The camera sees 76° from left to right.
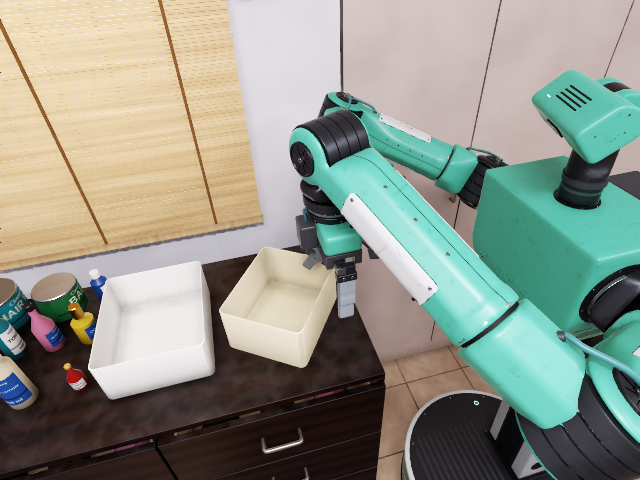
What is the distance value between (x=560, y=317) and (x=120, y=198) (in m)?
1.125

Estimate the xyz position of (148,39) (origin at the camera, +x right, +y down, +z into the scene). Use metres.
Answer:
(-0.398, -0.465, 0.955)

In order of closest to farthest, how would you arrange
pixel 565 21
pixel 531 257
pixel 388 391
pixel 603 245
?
pixel 603 245
pixel 531 257
pixel 565 21
pixel 388 391

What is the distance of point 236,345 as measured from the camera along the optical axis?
0.820 meters

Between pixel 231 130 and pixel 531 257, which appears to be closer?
pixel 531 257

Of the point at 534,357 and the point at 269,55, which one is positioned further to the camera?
the point at 269,55

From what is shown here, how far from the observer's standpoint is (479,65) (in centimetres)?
123.5

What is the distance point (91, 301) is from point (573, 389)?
1.084 m

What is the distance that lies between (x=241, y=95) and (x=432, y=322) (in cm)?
141.6

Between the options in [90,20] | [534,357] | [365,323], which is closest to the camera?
[534,357]

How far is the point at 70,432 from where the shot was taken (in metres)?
0.800

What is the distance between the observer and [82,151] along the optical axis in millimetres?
1070

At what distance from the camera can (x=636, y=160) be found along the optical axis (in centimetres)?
166.4

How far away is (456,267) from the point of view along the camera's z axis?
0.378m

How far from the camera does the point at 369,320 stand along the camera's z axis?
1859 millimetres

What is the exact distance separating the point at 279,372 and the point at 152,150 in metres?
0.683

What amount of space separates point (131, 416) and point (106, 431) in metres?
0.048

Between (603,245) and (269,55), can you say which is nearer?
(603,245)

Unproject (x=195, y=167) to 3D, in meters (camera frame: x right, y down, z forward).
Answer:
(-0.372, -0.216, 1.228)

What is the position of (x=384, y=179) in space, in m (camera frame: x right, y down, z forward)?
(0.065, -0.061, 0.413)

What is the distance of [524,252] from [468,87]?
67.2 centimetres

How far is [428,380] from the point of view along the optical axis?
2.043 meters

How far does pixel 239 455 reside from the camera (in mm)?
891
